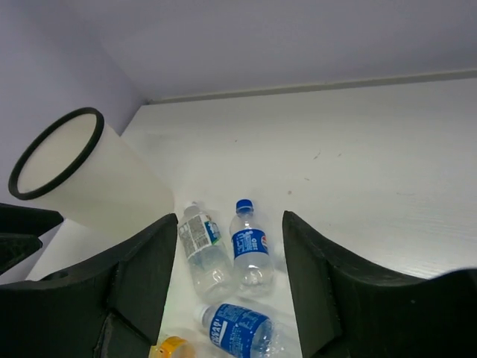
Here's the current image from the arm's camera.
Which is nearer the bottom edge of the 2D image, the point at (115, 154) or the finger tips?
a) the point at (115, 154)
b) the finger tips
b)
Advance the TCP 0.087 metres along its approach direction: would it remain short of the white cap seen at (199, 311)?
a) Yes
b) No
b)
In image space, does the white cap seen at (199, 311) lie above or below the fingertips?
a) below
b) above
a)
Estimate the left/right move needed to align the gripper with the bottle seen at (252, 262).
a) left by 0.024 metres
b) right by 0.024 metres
b)
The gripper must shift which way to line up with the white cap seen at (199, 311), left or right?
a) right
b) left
b)
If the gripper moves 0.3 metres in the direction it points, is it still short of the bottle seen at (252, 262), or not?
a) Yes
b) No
b)
